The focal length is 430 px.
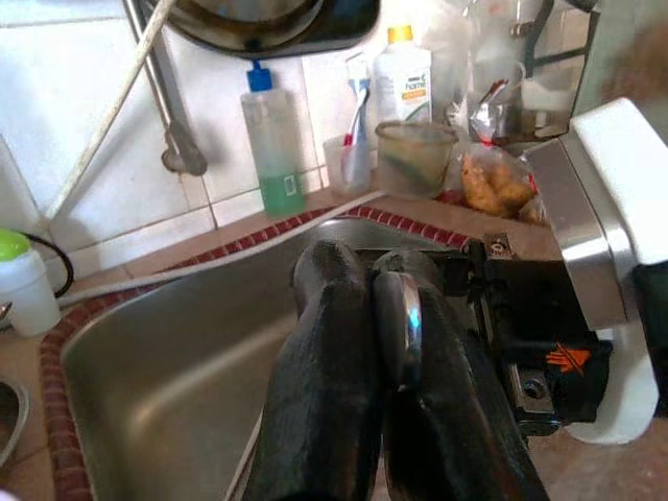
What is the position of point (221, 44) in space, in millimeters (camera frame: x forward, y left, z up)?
(522, 143, 256)

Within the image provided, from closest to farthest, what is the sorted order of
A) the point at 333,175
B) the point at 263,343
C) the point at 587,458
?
the point at 587,458 < the point at 263,343 < the point at 333,175

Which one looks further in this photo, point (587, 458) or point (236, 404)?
point (236, 404)

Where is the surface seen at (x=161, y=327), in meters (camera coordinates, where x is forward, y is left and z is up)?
(0.499, 0.209, -0.092)

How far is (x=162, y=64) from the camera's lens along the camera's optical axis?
1.661 feet

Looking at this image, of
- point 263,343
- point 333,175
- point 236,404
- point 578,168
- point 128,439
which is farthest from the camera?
point 333,175

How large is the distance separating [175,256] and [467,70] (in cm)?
58.0

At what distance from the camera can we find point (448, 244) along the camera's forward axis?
1.630 feet

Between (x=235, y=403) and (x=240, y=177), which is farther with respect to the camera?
(x=240, y=177)

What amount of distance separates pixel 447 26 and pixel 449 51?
0.039 metres

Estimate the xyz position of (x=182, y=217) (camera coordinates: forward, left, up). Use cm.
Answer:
(57.9, 21.3, 4.4)

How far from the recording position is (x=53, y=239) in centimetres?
49.0

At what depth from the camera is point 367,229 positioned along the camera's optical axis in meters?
0.593

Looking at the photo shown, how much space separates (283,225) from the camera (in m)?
0.594

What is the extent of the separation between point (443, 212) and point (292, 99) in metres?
0.286

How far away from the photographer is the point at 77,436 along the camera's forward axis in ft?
1.007

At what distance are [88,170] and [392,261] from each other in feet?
1.675

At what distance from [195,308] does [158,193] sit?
0.528 feet

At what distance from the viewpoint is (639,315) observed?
0.285 ft

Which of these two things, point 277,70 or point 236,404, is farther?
point 277,70

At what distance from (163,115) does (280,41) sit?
18.0 centimetres

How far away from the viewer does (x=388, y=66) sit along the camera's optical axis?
2.181 ft

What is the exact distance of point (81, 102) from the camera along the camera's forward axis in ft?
1.550
